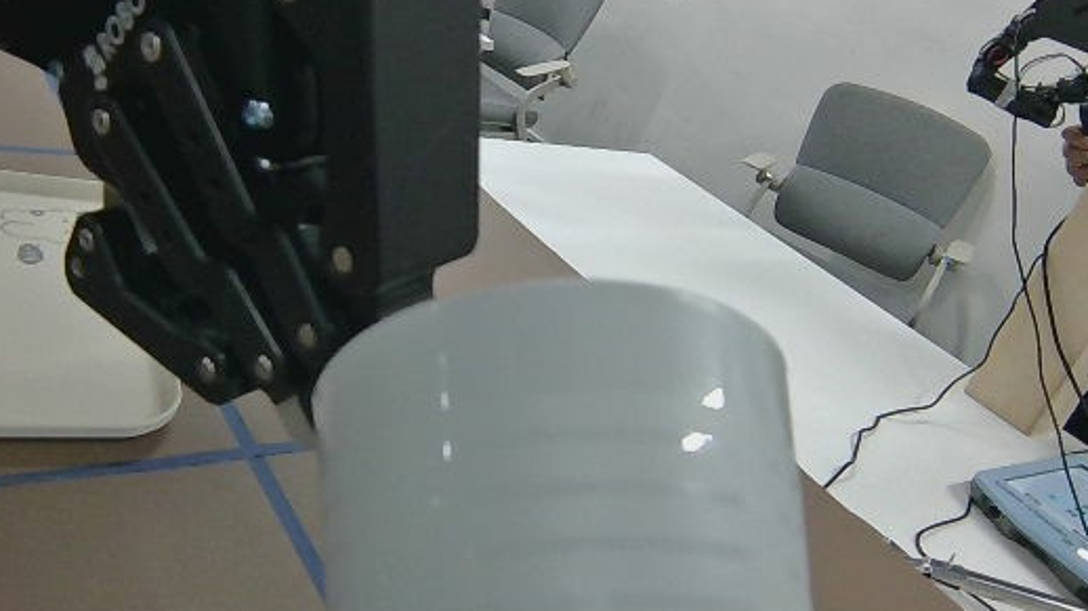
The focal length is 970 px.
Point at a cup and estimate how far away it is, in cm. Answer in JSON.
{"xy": [561, 496], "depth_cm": 12.2}
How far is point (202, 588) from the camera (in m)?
0.461
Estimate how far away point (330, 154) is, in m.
0.199
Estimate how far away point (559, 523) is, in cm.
12.1
